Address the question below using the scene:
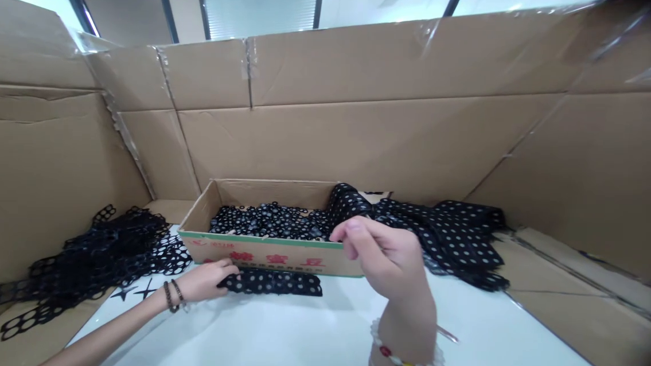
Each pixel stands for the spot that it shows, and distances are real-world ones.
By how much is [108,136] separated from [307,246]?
2.113 feet

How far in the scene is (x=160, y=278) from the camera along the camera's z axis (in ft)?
0.999

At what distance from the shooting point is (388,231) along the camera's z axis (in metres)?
0.194

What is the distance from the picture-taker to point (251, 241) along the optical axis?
1.052ft

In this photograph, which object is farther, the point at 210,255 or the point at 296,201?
the point at 296,201

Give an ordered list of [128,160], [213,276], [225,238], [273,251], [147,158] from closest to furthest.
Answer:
[213,276]
[225,238]
[273,251]
[128,160]
[147,158]

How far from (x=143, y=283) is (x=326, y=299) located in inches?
16.14

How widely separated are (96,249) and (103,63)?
632 mm

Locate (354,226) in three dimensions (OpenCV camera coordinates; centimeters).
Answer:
(2.4, 5.4, 19.0)

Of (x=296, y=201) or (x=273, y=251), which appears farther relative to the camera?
(x=296, y=201)

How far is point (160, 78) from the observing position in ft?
1.183

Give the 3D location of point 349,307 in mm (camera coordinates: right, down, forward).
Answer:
(45, 329, 393)

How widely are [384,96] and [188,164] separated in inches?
24.35

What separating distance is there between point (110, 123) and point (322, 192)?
688mm

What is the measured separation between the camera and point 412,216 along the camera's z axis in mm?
665

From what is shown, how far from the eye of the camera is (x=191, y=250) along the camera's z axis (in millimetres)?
323

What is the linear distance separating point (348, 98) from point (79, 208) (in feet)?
2.634

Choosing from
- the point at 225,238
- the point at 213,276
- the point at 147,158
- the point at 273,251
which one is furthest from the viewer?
the point at 147,158

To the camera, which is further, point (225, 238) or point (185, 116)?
point (185, 116)

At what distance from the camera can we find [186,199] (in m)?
0.592

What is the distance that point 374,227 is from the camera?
0.195 m

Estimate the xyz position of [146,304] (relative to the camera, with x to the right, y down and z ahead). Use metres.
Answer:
(-0.253, 0.246, 0.184)

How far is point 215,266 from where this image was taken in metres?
0.285
